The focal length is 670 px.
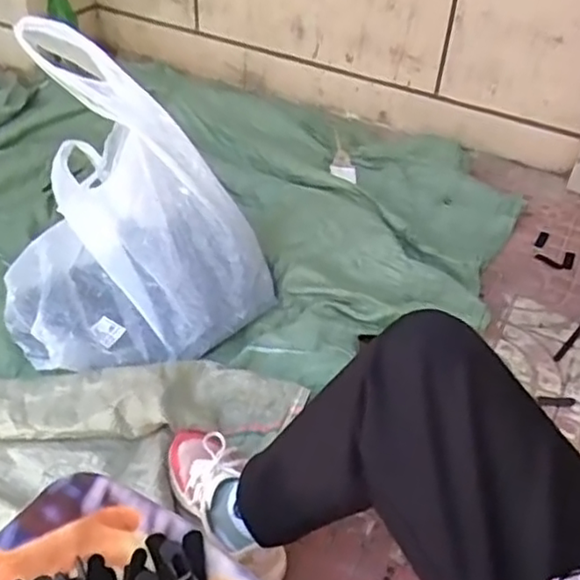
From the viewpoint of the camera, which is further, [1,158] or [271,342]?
[1,158]

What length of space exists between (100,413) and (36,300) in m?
0.241

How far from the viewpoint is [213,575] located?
54.8 cm

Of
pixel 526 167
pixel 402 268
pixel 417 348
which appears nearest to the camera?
pixel 417 348

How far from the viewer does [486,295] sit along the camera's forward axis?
1212mm

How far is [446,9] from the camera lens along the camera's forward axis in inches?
58.16

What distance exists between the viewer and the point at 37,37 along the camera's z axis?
1019 mm

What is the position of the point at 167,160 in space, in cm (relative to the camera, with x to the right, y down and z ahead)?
(-18.8, -19.8, 103.5)

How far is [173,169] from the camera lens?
1.040m

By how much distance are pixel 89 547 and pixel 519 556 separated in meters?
0.352

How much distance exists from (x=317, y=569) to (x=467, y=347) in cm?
44.8

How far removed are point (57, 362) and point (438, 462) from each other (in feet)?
2.267

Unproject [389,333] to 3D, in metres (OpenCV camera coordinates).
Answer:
(0.079, 0.035, 0.534)

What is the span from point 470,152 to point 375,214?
46.5cm

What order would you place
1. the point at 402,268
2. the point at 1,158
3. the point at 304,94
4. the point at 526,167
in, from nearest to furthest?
the point at 402,268
the point at 1,158
the point at 526,167
the point at 304,94

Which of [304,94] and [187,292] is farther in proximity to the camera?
[304,94]

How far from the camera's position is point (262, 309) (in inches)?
44.69

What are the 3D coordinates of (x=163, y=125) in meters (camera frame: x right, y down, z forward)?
(-0.193, -0.250, 1.037)

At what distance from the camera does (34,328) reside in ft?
3.277

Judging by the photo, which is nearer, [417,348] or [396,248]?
[417,348]

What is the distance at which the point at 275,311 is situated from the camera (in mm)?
1166

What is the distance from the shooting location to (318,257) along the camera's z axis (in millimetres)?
1201

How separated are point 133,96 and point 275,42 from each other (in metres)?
0.812
